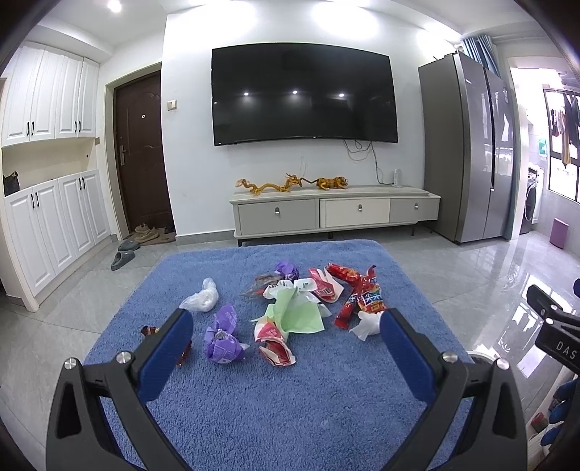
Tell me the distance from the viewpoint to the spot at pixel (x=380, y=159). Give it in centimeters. Approx. 180.6 centimeters.
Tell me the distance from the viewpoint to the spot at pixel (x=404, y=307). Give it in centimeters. Approx. 32.5 centimeters.
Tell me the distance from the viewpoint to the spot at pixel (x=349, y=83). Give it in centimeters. Approx. 145.0 centimeters.
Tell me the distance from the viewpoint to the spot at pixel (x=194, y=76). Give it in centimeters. Approx. 135.6 centimeters.
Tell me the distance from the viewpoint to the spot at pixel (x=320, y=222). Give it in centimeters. Approx. 167.7 centimeters.
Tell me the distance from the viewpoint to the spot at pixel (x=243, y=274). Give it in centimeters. Approx. 46.5 centimeters.
